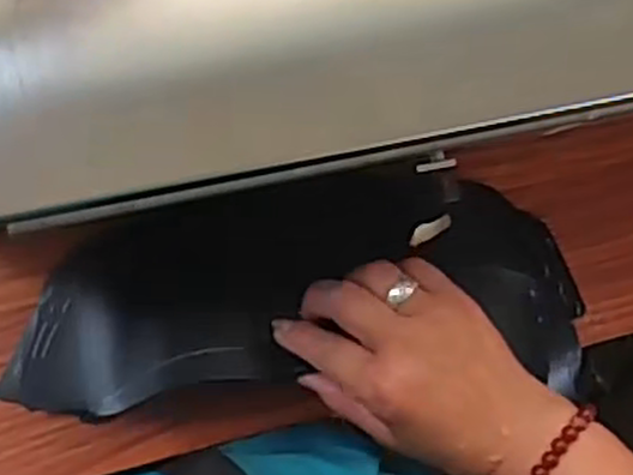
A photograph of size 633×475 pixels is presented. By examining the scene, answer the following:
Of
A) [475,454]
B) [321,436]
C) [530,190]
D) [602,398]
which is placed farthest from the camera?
[602,398]

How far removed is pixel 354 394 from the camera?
17.37 inches

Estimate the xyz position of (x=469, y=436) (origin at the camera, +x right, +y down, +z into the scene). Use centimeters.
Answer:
(7.4, 9.6, 43.4)

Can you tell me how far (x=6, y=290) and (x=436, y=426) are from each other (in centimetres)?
26.7

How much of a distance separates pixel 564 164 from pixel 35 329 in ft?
1.13

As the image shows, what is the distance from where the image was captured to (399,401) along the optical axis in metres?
0.43

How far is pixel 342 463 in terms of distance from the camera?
457mm

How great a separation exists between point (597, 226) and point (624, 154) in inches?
2.05

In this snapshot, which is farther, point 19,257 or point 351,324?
point 19,257

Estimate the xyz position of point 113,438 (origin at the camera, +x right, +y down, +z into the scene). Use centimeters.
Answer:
(-11.8, 11.7, 52.8)

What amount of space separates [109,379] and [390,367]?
16.8 centimetres

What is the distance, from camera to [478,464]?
44.2 centimetres

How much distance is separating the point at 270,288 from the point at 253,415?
11.1cm

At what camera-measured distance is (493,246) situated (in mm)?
540

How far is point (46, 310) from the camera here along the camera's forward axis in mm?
513

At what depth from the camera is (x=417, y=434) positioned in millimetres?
439

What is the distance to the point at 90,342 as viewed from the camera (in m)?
0.51

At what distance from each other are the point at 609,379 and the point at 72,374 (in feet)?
3.35

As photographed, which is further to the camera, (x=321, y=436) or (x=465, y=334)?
(x=321, y=436)

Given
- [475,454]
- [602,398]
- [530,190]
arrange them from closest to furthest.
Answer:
1. [475,454]
2. [530,190]
3. [602,398]

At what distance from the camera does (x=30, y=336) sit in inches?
20.42

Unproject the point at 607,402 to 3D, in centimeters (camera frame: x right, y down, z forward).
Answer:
(42.2, 23.9, 130.4)
